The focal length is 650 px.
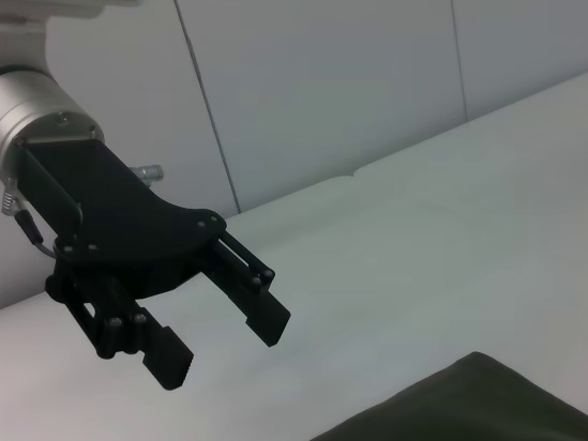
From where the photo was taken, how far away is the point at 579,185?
2.225ft

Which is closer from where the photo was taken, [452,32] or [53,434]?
[53,434]

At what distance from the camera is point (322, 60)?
874mm

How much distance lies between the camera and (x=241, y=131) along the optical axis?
0.860 meters

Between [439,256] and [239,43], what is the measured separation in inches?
15.58

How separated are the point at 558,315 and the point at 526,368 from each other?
68 millimetres

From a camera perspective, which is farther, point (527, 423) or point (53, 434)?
point (53, 434)

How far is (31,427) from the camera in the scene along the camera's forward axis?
532 mm

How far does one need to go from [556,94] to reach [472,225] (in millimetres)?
444

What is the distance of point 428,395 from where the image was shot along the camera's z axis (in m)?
0.437

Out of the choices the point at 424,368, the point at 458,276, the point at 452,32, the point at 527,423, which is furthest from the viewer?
the point at 452,32

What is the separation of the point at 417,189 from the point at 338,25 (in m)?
0.257

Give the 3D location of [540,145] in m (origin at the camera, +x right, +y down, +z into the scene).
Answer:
(0.310, -0.095, 0.813)

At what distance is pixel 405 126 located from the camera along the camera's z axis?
0.950 metres

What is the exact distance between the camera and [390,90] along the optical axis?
92.4 centimetres

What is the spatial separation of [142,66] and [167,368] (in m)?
0.570

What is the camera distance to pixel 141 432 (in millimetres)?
486

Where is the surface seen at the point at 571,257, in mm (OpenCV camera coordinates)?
(238, 32, 552)

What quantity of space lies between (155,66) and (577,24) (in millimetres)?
656

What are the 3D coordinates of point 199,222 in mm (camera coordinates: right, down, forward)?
(-49, 1, 342)

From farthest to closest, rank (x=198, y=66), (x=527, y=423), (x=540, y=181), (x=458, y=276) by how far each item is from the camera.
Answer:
(x=198, y=66) > (x=540, y=181) > (x=458, y=276) > (x=527, y=423)

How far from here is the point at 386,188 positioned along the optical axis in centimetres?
80.9

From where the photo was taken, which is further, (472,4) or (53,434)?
(472,4)
